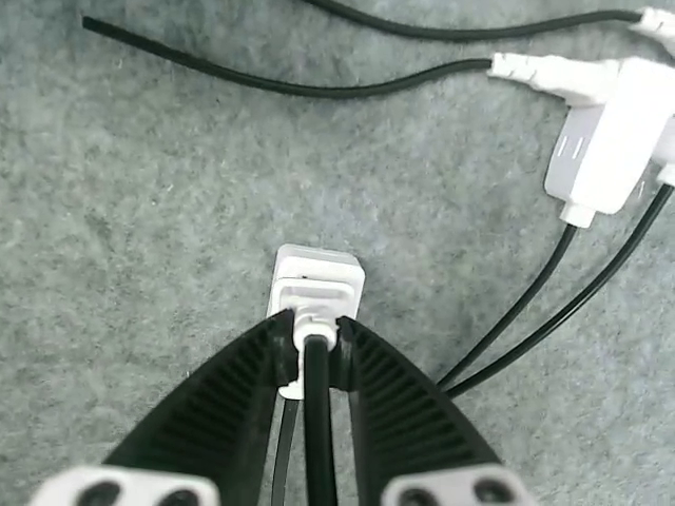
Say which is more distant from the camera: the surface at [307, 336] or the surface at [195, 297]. The surface at [195, 297]
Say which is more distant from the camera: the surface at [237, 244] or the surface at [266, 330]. The surface at [237, 244]
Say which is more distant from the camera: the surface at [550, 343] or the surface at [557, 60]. The surface at [550, 343]
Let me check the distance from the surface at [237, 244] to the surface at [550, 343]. 14.9 centimetres
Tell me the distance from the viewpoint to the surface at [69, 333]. 16.4 centimetres
